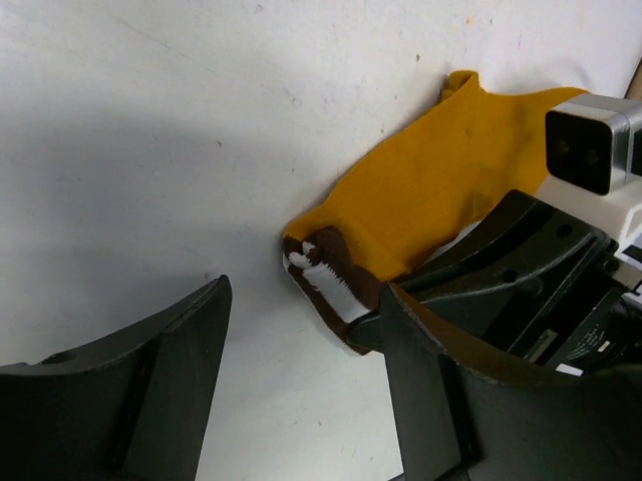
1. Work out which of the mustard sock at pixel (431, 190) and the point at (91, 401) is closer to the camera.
The point at (91, 401) is nearer the lens.
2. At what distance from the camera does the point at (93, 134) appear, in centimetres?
11.6 cm.
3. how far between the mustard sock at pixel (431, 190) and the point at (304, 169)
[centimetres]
About 8.7 cm apart.
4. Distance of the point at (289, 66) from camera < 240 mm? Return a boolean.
True
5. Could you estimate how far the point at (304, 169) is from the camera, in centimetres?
About 16.8 cm from the camera.
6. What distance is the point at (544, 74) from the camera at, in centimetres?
The point at (544, 74) sits about 27.2 cm away.
